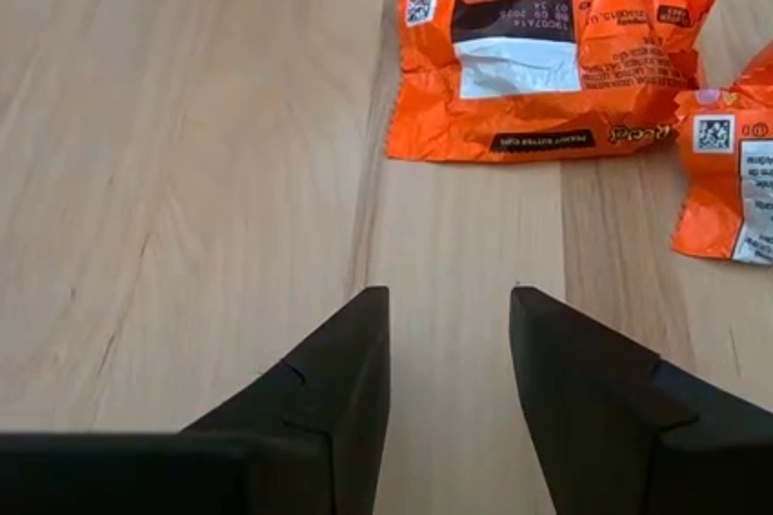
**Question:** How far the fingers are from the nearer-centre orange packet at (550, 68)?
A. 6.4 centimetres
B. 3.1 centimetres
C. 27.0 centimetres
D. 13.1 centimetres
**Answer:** A.

